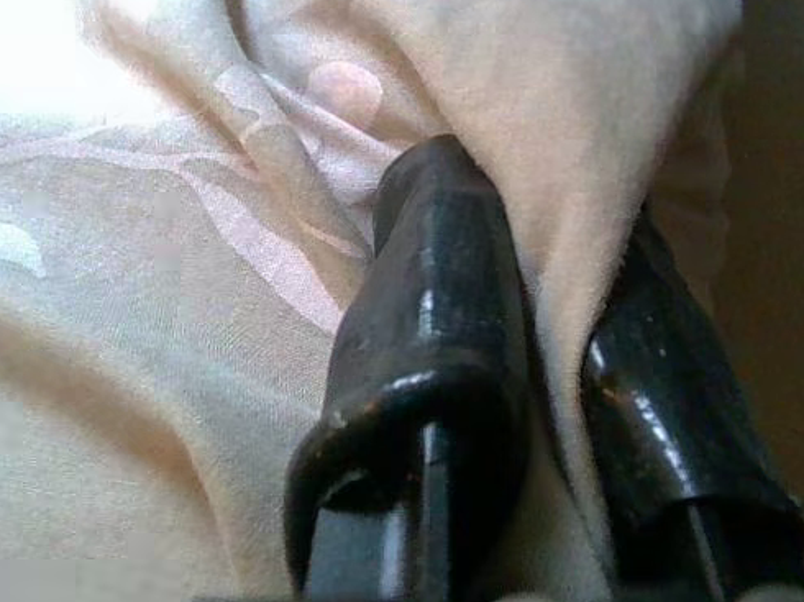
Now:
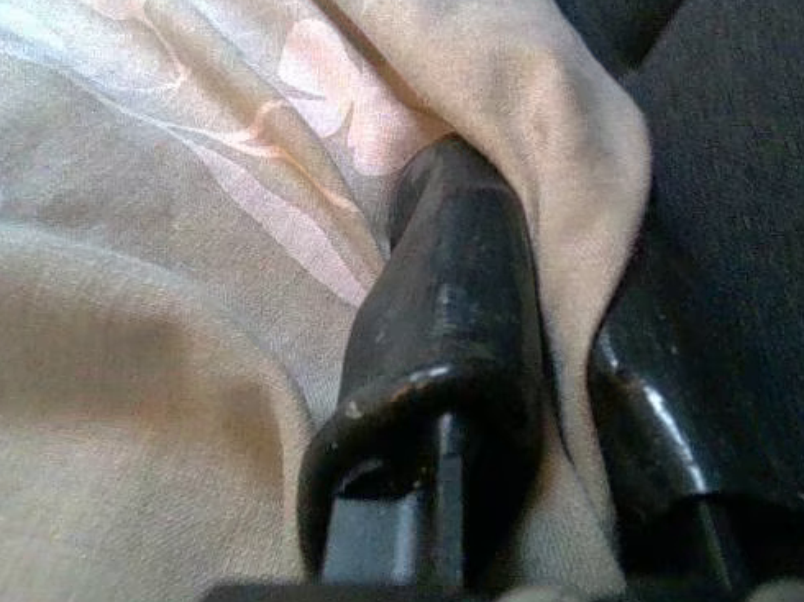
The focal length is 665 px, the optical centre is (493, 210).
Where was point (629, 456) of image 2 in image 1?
on the gripper
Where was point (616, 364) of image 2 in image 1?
on the gripper
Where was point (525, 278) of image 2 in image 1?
on the gripper
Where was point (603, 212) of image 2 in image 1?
moved
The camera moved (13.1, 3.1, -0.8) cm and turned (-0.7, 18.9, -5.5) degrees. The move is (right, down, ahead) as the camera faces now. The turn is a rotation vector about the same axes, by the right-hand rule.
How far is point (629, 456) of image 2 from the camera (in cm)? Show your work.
In image 1: it moves with the camera, so can't triangulate
Depth ≈ 5.7 cm
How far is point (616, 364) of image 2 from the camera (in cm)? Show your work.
In image 1: it moves with the camera, so can't triangulate
Depth ≈ 5.9 cm
